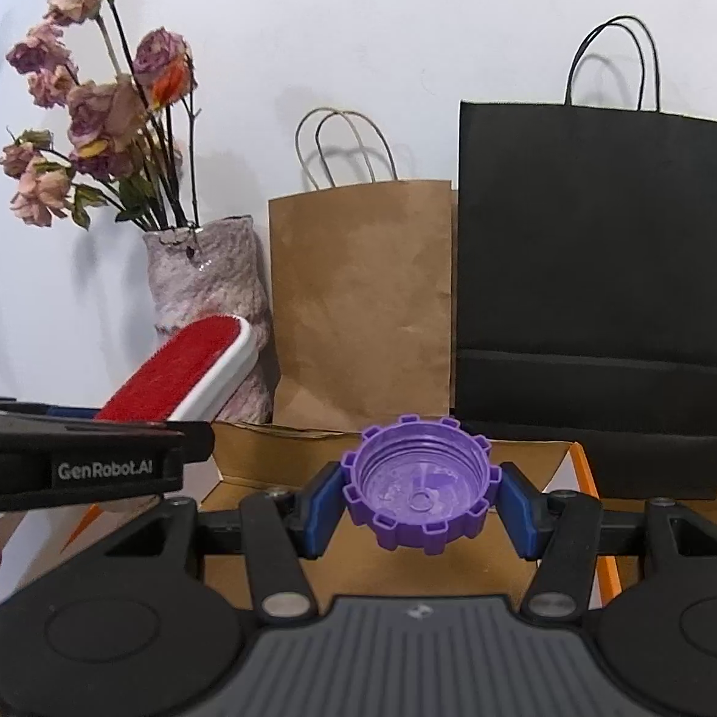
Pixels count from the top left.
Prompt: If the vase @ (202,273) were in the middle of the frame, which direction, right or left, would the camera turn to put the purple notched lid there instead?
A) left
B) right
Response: B

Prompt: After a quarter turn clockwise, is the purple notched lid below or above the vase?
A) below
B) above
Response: A

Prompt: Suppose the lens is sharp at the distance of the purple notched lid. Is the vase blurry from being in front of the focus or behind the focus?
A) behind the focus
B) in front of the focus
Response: A

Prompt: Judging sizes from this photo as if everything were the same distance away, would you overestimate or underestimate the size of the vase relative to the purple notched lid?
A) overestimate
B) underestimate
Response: B

